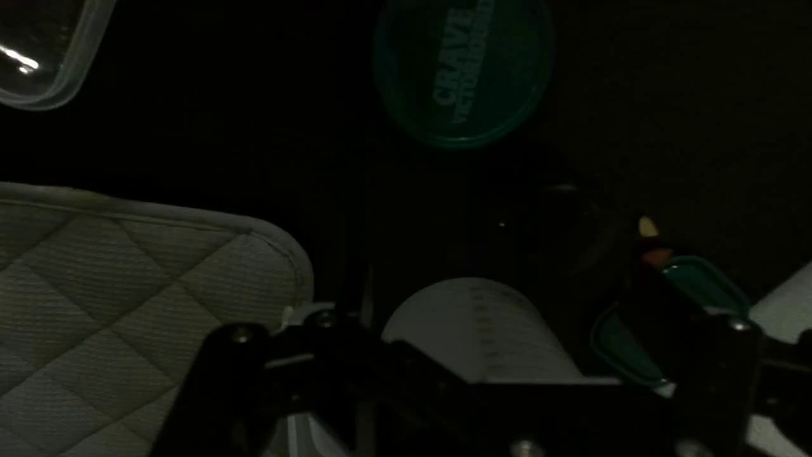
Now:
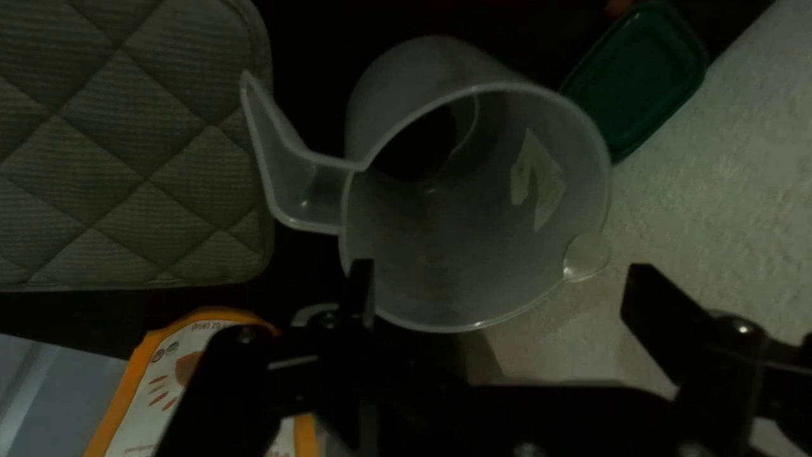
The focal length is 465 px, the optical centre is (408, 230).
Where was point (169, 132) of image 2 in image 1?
hidden
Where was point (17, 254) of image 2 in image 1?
[41, 441]
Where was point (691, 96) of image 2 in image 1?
hidden
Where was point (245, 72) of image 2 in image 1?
[286, 307]
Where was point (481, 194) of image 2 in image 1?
hidden
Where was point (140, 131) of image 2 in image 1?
[180, 347]
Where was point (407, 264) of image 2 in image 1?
out of view
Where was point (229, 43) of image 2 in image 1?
[275, 282]
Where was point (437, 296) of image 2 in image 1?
out of view
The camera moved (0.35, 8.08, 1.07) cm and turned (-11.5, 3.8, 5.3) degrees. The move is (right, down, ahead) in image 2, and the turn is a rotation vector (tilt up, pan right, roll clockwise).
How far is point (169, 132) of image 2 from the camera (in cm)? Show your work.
Match in image 1: hidden, so can't triangulate
Depth by eye ≈ 26.2 cm
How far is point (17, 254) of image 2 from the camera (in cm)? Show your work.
Match in image 1: (41, 441)
Lens distortion: small
Without the rotation = (41, 441) rotated by (11.5, -3.8, -5.3) degrees = (36, 377)
Shift in y = 377 - 254 = 123 px
Pixels from centre = 377 - 230 = 147 px
Depth = (focal length * move down - pixels from centre * move ahead) / shift = (465 * 8.08 - 147 * 1.07) / 123 = (3757.2 - 157.29) / 123 = 3599.91 / 123 = 29.3 cm
